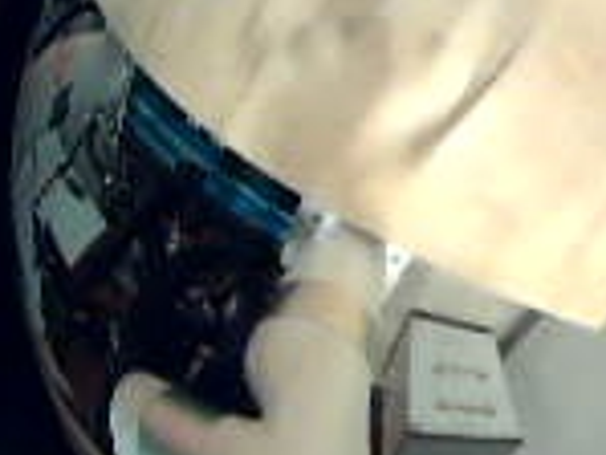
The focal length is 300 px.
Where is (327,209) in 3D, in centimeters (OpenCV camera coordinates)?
(2.4, -1.7, 32.9)

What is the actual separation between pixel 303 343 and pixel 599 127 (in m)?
0.31

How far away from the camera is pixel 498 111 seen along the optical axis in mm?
218

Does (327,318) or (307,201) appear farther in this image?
(307,201)

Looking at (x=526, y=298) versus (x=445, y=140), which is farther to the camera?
(x=526, y=298)

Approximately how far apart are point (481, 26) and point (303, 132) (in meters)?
0.18

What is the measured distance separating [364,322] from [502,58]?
9.71 inches

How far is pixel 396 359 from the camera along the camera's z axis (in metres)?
1.25

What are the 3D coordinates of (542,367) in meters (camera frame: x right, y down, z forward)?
(0.725, 0.546, 0.830)

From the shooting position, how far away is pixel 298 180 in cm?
32.8

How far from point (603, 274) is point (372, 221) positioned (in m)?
0.28

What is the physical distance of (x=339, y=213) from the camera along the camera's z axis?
1.069 feet

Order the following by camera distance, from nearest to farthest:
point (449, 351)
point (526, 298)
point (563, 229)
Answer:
point (563, 229), point (526, 298), point (449, 351)

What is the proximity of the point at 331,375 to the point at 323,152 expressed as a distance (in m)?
0.18

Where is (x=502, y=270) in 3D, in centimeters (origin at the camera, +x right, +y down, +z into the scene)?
(20.0, 5.3, 28.8)

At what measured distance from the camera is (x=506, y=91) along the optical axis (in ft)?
0.68

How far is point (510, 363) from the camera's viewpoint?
1030 millimetres

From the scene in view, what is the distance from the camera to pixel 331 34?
25.6 centimetres

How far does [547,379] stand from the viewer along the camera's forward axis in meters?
0.79

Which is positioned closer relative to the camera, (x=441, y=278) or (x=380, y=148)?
(x=380, y=148)

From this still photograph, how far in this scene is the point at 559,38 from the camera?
0.17m

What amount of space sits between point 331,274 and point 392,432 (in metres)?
1.02

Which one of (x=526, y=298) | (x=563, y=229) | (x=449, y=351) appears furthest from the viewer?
(x=449, y=351)
